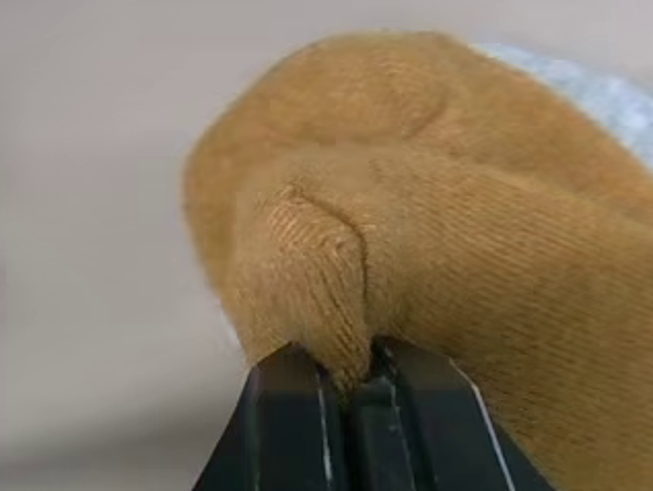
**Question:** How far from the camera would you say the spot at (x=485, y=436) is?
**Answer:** roughly 0.072 meters

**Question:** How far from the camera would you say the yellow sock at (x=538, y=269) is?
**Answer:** roughly 0.104 meters

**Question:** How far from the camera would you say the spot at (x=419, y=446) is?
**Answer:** roughly 0.070 meters

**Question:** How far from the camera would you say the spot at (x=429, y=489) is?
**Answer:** roughly 0.066 meters

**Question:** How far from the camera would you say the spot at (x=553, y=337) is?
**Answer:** roughly 0.101 meters

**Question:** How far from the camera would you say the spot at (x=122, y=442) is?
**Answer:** roughly 0.127 meters

